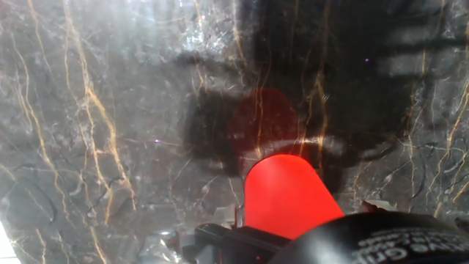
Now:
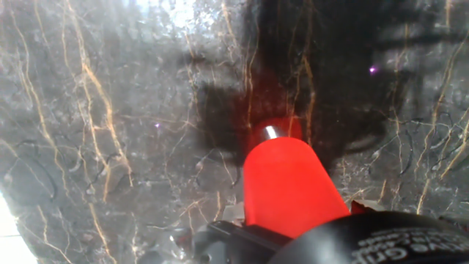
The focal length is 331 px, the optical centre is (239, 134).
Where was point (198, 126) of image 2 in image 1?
[206, 150]
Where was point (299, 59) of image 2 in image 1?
[312, 83]
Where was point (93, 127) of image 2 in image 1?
[95, 151]
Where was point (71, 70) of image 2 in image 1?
[73, 94]
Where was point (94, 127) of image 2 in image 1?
[97, 151]
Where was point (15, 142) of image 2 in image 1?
[13, 166]
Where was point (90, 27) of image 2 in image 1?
[94, 50]
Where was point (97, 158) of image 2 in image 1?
[99, 182]
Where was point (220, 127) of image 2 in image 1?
[228, 151]
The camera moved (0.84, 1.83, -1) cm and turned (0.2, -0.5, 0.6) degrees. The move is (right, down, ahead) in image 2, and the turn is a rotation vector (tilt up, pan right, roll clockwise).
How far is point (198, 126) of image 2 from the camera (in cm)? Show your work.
Match in image 1: (206, 150)
Lens distortion: small
Corrected for the turn = (206, 150) rotated by (-0.2, 0.5, -0.6) degrees = (209, 151)
Shift in y = 151 - 126 = 25 px
Pixels from centre = 151 - 134 = 17 px
Depth = (focal length * move down - pixels from centre * move ahead) / shift = (331 * 1.83 - 17 * (-1)) / 25 = (605.73 - (-17)) / 25 = 622.73 / 25 = 24.9 cm
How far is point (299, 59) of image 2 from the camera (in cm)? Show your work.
Match in image 1: (312, 83)
Lens distortion: small
Corrected for the turn = (312, 83) rotated by (-0.2, 0.5, -0.6) degrees = (314, 83)
Shift in y = 83 - 59 = 24 px
Pixels from centre = 83 - 134 = -51 px
Depth = (focal length * move down - pixels from centre * move ahead) / shift = (331 * 1.83 - (-51) * (-1)) / 24 = (605.73 - 51) / 24 = 554.73 / 24 = 23.1 cm
